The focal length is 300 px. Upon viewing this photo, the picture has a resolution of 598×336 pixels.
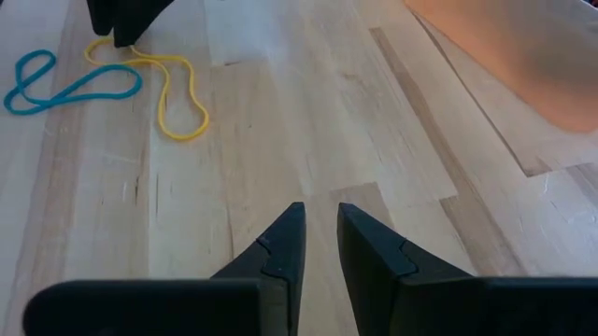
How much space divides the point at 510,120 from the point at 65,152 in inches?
11.59

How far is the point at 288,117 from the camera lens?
0.208m

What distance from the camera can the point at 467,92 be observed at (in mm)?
214

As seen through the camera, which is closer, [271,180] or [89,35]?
[271,180]

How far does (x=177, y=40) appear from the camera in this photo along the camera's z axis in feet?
0.828

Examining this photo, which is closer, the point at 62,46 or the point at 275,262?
the point at 275,262

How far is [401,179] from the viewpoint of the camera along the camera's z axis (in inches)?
7.13

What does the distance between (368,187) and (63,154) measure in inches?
7.78

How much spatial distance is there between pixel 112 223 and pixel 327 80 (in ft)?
0.549

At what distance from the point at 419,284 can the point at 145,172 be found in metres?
0.179

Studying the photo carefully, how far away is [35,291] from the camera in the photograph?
156 mm

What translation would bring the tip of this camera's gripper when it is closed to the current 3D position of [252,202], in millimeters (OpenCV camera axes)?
(-37, 2, 68)

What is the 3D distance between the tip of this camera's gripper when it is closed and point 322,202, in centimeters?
6.7

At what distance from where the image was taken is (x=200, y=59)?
240 mm

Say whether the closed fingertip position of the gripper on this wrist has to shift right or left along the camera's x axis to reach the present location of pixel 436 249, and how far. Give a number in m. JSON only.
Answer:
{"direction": "right", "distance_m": 0.062}

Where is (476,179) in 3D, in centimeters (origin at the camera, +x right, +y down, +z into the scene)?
(10.5, 0.7, 17.9)

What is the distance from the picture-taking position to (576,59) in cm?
17.7

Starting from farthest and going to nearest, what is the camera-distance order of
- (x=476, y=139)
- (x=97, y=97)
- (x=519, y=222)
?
(x=97, y=97)
(x=476, y=139)
(x=519, y=222)

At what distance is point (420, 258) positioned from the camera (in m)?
0.068

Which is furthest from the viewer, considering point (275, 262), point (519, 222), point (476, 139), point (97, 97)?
point (97, 97)

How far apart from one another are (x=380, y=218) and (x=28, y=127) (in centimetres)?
24.4

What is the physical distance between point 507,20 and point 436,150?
0.100 metres

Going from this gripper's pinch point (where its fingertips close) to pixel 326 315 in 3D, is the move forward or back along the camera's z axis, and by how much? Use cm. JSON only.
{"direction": "forward", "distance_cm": 3.7}

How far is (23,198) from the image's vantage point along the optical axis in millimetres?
183

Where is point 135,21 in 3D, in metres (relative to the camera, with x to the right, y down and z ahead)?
(-0.124, -0.111, 0.230)

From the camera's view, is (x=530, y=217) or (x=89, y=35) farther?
(x=89, y=35)

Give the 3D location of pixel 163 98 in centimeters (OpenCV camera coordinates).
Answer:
(-9.7, -5.0, 21.9)
